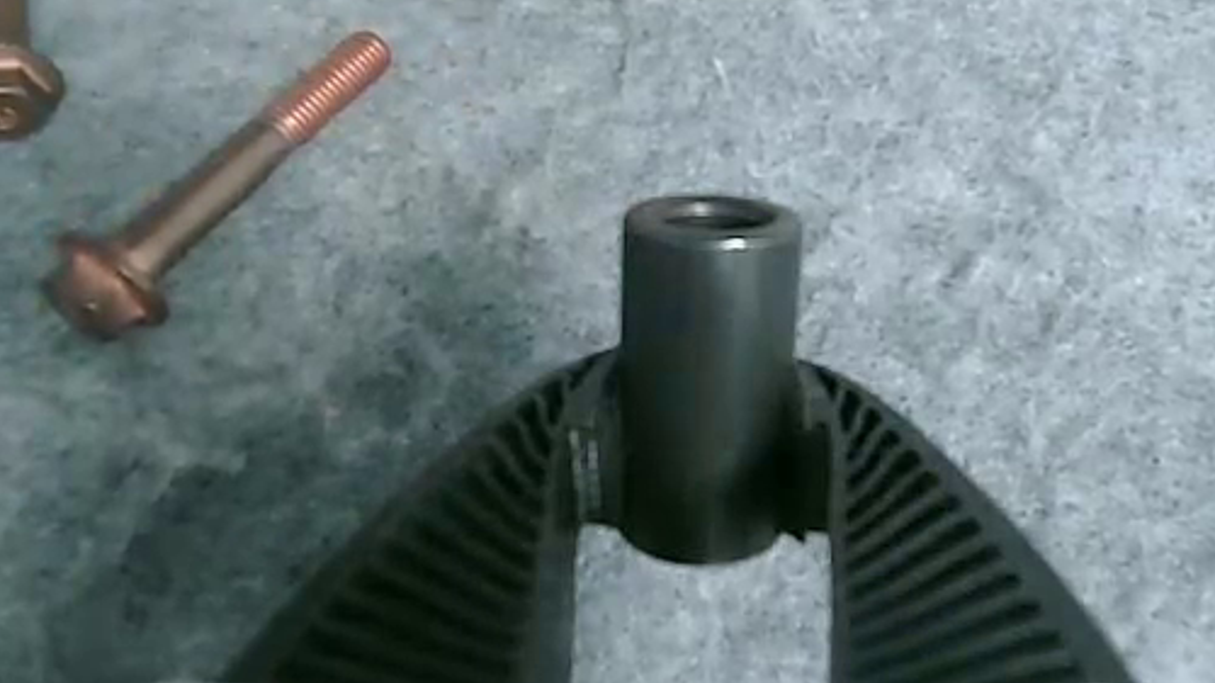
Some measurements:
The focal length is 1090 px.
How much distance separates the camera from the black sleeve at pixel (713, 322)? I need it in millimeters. 110 mm.
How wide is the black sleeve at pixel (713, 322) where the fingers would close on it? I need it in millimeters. 18 mm.
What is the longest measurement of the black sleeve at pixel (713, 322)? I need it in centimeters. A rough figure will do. 4 cm.
